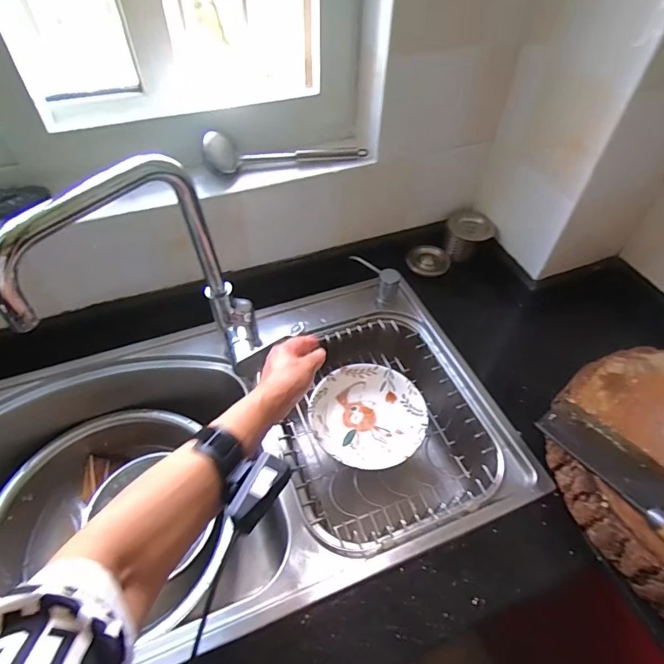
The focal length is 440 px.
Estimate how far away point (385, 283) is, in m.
0.766
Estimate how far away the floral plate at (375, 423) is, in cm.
68.0
